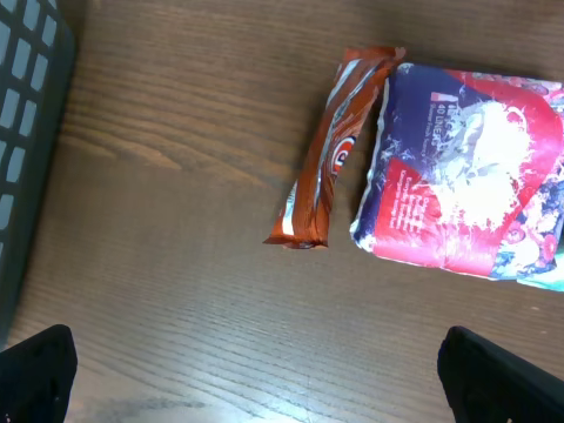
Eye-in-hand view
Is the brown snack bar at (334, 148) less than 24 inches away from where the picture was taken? Yes.
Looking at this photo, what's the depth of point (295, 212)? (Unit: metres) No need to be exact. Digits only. 0.27
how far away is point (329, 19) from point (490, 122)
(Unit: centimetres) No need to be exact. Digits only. 16
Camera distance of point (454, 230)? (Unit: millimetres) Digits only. 248
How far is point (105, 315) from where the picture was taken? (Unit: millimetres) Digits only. 315
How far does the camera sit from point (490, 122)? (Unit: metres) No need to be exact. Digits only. 0.25
